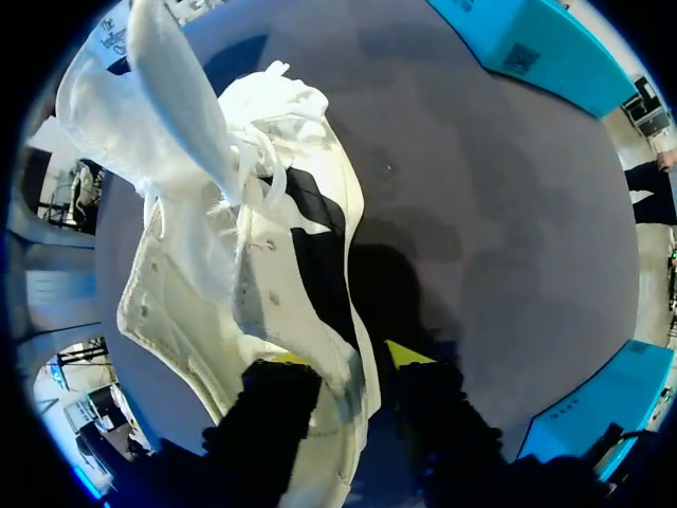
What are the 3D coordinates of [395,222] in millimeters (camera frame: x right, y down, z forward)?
(30, -27, 158)

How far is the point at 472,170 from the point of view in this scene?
0.155 m

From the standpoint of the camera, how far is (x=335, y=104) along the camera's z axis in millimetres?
164

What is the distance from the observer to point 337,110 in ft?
0.536

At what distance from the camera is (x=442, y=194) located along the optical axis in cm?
15.6

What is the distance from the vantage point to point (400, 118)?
16.0cm

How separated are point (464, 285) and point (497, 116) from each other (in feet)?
0.570

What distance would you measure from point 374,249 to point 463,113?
0.512 feet

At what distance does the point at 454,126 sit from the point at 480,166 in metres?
0.043

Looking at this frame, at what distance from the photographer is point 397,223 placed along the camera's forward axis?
158 millimetres

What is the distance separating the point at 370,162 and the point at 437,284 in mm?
105

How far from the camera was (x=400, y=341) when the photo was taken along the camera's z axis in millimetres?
156

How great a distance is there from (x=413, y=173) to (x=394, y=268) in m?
0.075

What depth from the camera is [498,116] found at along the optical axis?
0.154 meters

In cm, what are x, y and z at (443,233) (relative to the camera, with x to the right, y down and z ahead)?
(6.7, -2.0, 15.6)

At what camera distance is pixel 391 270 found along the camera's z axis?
15.8 cm

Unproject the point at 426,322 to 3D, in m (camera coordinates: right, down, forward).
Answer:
(0.055, 0.046, 0.155)

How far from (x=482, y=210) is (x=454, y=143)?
62mm
